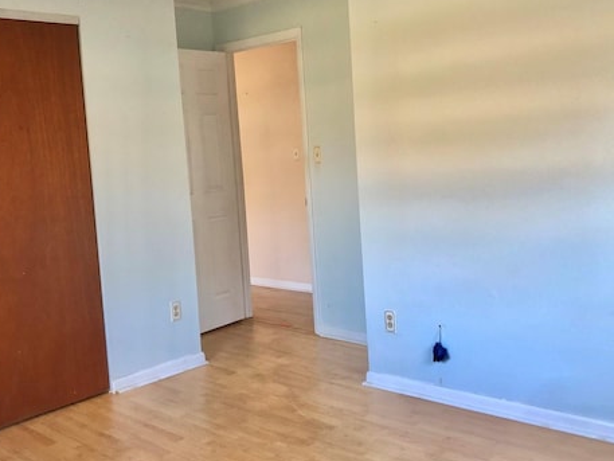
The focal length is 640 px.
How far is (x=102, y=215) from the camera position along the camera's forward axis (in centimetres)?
362

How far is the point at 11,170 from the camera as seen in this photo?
128 inches

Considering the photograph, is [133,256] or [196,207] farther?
[196,207]

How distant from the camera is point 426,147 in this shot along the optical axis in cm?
319

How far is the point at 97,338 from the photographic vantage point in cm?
364

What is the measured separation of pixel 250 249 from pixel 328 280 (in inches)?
84.2

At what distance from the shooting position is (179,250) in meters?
4.01

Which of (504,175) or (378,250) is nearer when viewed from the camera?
(504,175)

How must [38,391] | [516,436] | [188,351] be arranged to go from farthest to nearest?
[188,351] > [38,391] > [516,436]

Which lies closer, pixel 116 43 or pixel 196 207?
pixel 116 43

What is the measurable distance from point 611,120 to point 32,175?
276 cm

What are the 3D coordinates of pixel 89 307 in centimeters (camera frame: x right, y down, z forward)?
(-121, 43, 360)

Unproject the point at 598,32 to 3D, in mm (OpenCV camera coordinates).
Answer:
(1188, -806, 2614)

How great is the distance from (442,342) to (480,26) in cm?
155

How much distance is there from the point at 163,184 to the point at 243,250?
136 centimetres

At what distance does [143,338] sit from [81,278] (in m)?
0.54

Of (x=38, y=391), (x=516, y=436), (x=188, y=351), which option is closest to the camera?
(x=516, y=436)

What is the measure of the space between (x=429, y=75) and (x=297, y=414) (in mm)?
1800

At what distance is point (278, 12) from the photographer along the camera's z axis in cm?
451

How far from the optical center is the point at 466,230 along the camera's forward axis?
3122mm

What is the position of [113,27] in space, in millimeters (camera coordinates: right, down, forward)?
(-1093, -1146, 3601)

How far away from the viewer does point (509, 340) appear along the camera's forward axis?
3063 mm

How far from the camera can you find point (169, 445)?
3013 millimetres
